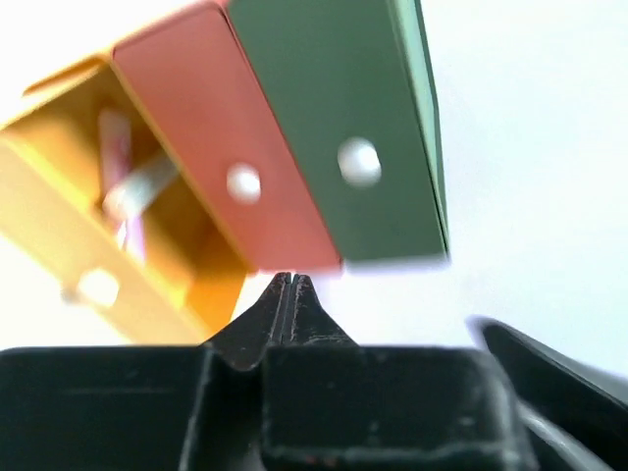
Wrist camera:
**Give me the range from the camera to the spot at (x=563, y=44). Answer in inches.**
roughly 17.2 in

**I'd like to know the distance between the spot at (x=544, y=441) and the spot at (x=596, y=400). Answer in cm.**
roughly 3.6 cm

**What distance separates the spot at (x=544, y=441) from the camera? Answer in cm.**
roughly 16.0 cm

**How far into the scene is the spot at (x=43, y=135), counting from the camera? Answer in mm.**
roughly 238 mm

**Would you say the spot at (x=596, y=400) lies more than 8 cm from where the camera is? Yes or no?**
yes

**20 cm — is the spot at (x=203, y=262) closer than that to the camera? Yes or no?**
no

